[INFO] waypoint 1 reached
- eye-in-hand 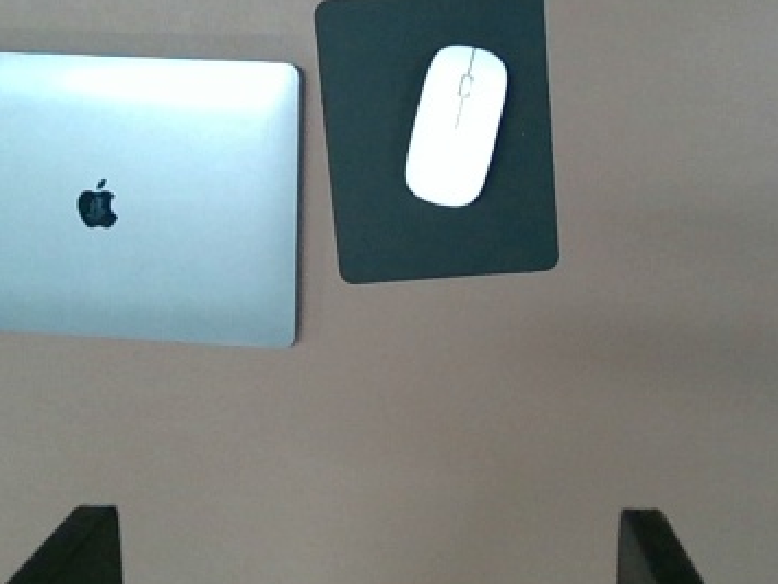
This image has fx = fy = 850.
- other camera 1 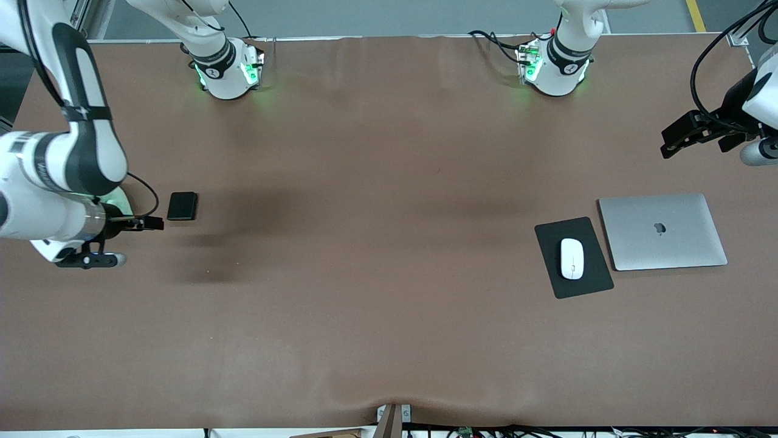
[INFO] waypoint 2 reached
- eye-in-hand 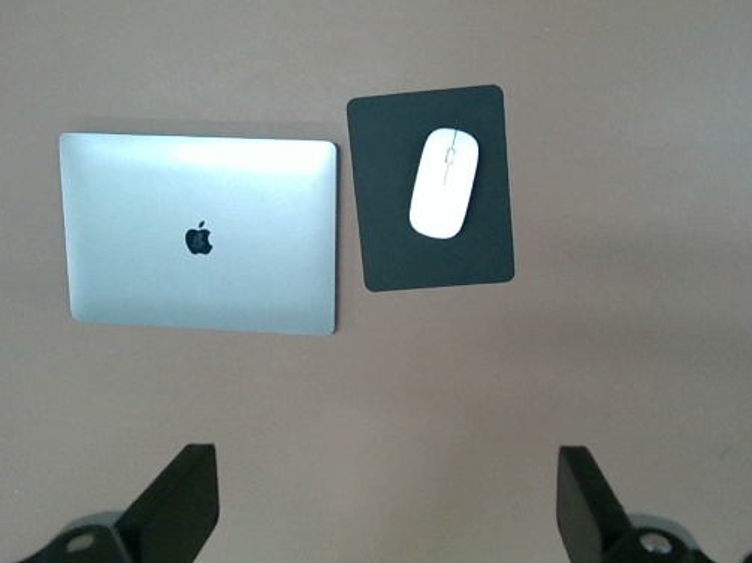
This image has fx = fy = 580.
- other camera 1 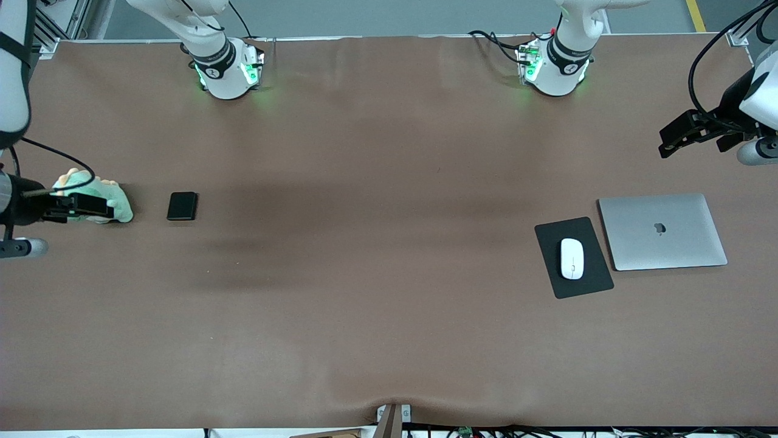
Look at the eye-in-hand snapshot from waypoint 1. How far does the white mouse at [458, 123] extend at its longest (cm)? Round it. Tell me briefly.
Best guess, 11 centimeters.

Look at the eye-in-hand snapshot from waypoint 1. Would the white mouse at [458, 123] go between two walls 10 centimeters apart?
yes

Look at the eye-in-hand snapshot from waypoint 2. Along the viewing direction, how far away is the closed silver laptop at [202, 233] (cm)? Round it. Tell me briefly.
Depth: 63 centimeters.

